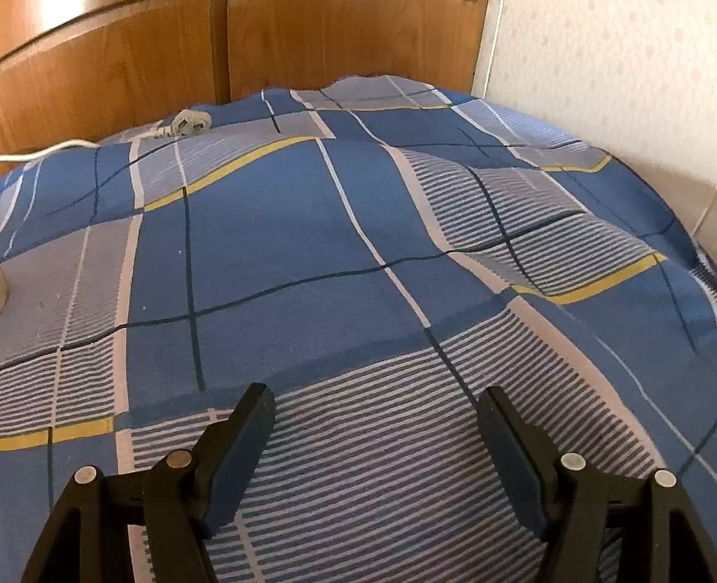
Question: How far is pixel (169, 176) from where the picture was taken? Measure in centimeters.
Answer: About 21.1 cm from the camera.

Question: Pixel (645, 202) to pixel (128, 235), how far? Measure in centimeters.
Answer: I'd say 43.4 cm.

Question: Give me the depth of pixel (295, 232). Measure in centimeters.
Answer: Depth: 19.0 cm.

Question: What's the distance between pixel (295, 232) and pixel (590, 412)? Measure in centimeters.
Answer: Approximately 16.6 cm.

Question: Which is the more faraway one, pixel (128, 235) or pixel (645, 202)?
Answer: Pixel (645, 202) is further.

Question: In the actual world, pixel (169, 176) is how far from pixel (146, 550)? Measure in centimeters.
Answer: Around 22.3 cm, point to point.

